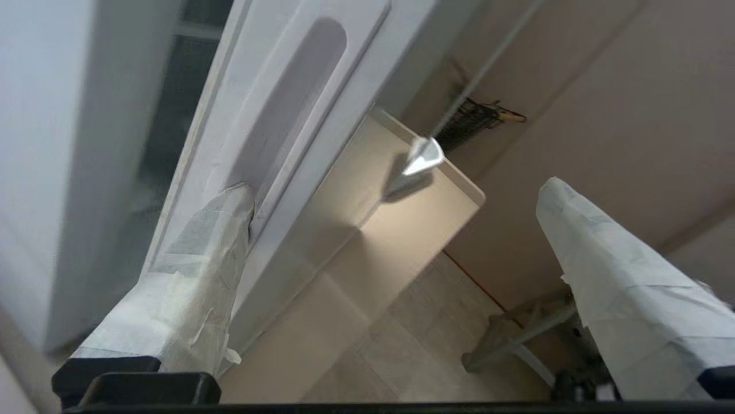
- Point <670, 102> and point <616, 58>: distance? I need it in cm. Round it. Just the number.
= 28
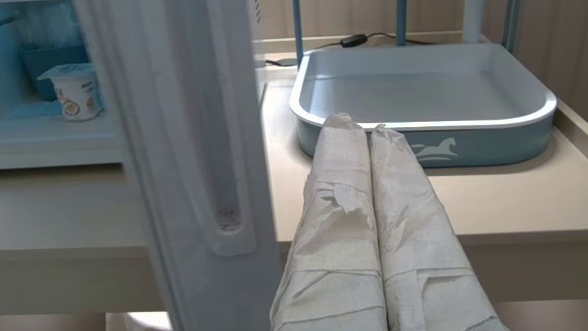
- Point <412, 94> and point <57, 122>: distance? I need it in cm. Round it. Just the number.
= 52
